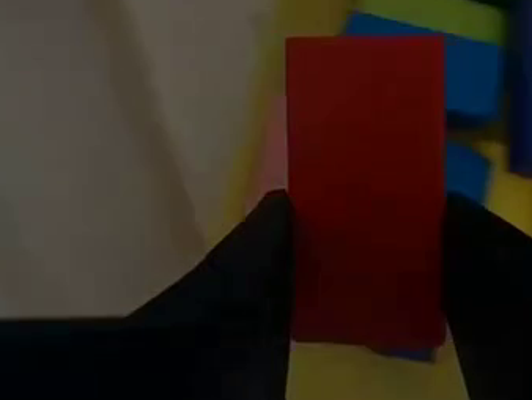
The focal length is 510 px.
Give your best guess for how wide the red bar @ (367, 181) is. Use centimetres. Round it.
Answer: I'd put it at 3 centimetres.
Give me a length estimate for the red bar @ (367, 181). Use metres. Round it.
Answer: Estimated 0.06 metres.
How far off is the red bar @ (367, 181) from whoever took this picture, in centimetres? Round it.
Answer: 9 centimetres, roughly.
